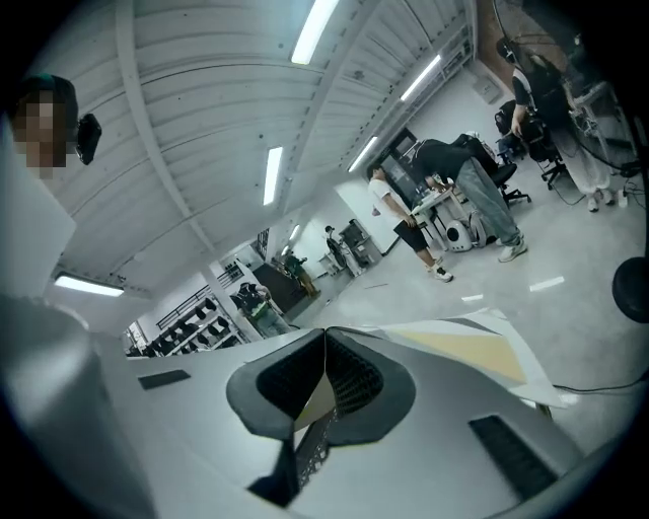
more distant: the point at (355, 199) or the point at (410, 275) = point at (355, 199)
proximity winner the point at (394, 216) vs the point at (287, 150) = point at (394, 216)
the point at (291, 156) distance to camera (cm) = 258
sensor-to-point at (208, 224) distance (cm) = 249
